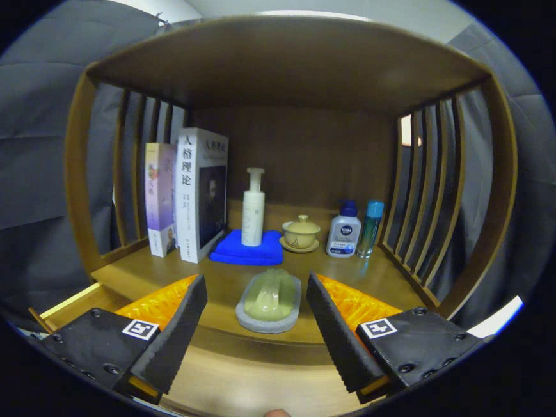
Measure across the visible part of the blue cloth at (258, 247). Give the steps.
Actual size ≈ 12.6 cm
Endpoints: (216, 247), (282, 248)
Size in the image = √((282 − 216)² + (248 − 247)²) = 66 px
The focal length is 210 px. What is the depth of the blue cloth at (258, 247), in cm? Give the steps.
Depth = focal length × actual size ÷ size in the image = 210 × 12.6 ÷ 66 = 40.1 cm
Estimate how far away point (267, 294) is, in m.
0.209
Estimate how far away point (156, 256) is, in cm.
35.0
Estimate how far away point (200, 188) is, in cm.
34.6
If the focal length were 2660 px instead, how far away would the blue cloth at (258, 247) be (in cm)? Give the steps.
Depth = focal length × actual size ÷ size in the image = 2660 × 12.6 ÷ 66 = 507.8 cm
